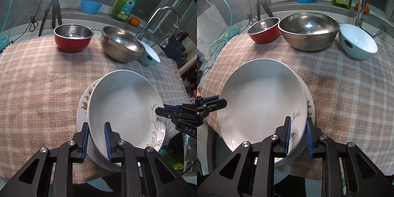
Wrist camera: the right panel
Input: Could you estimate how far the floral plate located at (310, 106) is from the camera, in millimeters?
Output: 150mm.
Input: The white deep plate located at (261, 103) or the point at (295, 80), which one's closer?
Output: The point at (295, 80) is closer.
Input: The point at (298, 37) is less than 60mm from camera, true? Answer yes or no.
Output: No
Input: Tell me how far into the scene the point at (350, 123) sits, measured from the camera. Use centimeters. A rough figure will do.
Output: I'd estimate 15cm.
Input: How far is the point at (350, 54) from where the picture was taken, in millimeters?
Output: I'd say 175mm.
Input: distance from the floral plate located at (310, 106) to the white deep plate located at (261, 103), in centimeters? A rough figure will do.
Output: Looks like 9cm.
